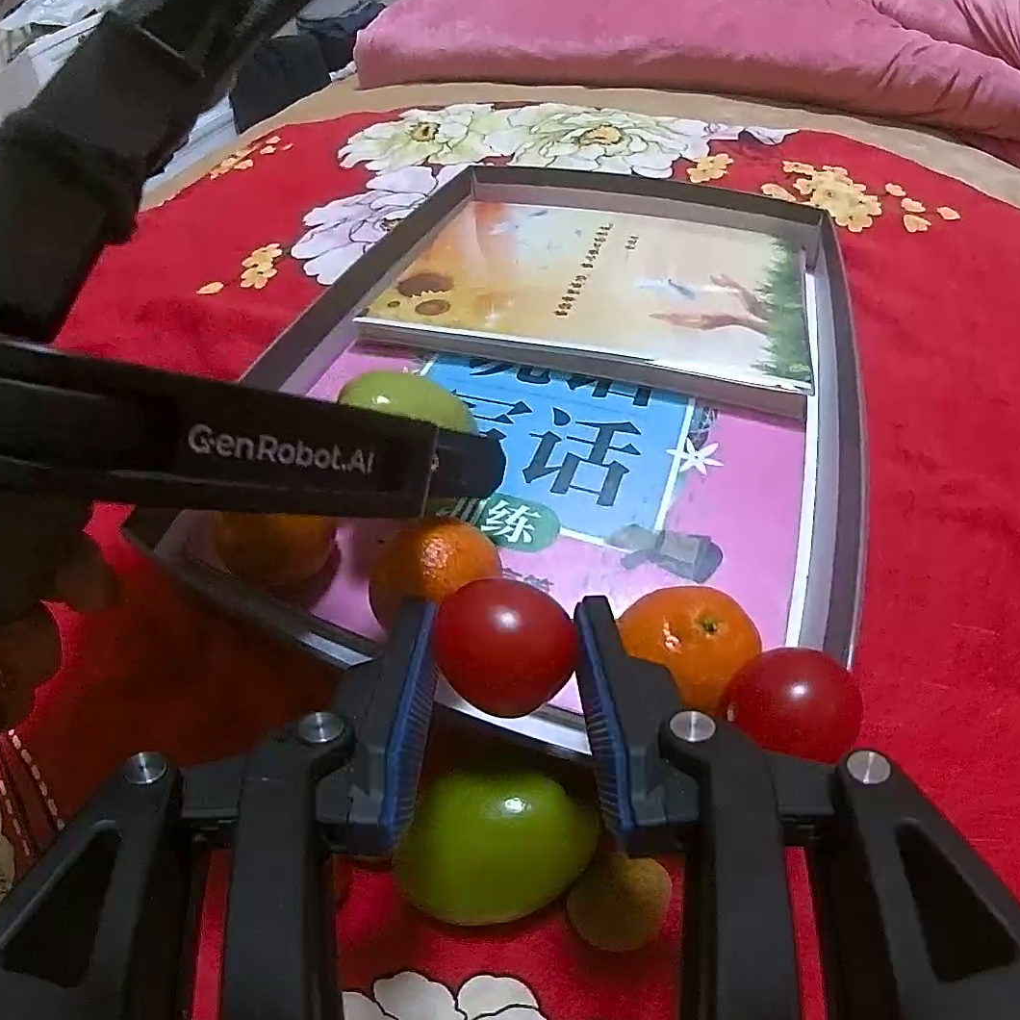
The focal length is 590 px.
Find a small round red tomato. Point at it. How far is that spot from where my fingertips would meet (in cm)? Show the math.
Where the fingertips would meet: at (513, 624), depth ≈ 12.9 cm
Small round red tomato: at (502, 637), depth ≈ 10.3 cm
Forward = object depth - fingertip depth = 10.3 - 12.9 = -2.6 cm
Right of the fingertips ≈ -0.2 cm
Down from the fingertips ≈ -0.5 cm
Total distance = sqrt(forward^2 + right^2 + down^2) = sqrt((-2.6)^2 + (-0.2)^2 + (-0.5)^2) = 2.7 cm
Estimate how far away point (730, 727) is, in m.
0.075
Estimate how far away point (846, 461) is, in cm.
17.5
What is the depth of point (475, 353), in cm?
25.2
